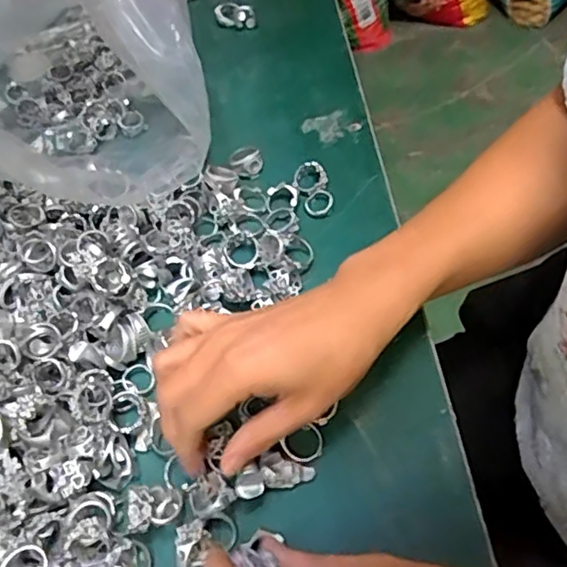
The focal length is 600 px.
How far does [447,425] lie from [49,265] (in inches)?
10.63

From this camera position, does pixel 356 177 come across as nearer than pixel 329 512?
No

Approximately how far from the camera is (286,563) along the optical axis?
0.251 metres

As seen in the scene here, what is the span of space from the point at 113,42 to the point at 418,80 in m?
1.181

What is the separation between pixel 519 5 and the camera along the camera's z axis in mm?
1679

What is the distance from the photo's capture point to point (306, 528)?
0.315 meters

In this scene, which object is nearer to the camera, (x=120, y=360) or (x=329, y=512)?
(x=329, y=512)

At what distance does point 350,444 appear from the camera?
1.094ft

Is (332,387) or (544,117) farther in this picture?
(544,117)

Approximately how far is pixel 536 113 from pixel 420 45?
56.34 inches

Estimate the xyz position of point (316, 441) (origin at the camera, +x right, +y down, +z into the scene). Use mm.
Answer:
(18, 87, 333)

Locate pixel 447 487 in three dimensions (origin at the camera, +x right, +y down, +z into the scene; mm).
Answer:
(85, 107, 317)

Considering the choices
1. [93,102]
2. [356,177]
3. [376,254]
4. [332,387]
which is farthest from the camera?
[93,102]

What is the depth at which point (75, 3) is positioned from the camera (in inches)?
23.61

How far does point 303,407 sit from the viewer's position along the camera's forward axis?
289 mm

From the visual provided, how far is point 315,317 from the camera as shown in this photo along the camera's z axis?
0.950 feet

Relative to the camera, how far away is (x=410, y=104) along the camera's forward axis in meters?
1.525

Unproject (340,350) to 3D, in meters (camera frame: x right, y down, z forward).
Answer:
(0.027, 0.032, 0.288)

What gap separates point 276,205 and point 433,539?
24.3 centimetres

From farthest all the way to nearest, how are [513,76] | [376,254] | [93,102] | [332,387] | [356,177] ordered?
[513,76] > [93,102] > [356,177] > [376,254] > [332,387]

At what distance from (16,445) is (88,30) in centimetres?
42.3

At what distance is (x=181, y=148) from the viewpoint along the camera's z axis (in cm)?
46.8

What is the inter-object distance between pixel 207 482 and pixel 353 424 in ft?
0.285
